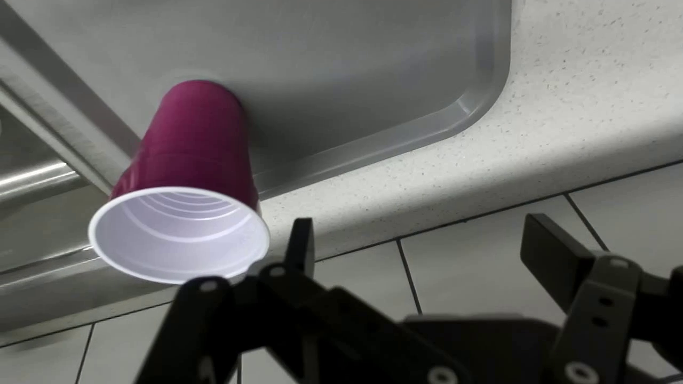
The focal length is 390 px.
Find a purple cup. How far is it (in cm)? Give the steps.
Position in the image: (179, 230)
Edge pixels: (152, 280), (245, 123)
Size in the image = √((245 - 152)² + (280 - 123)²) = 182 px
Physical size ≈ 11.9 cm
Depth = focal length × physical size / size in the image = 390 × 11.9 / 182 = 25.5 cm
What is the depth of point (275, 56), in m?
0.27
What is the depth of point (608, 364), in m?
0.07
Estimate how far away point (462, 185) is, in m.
0.42
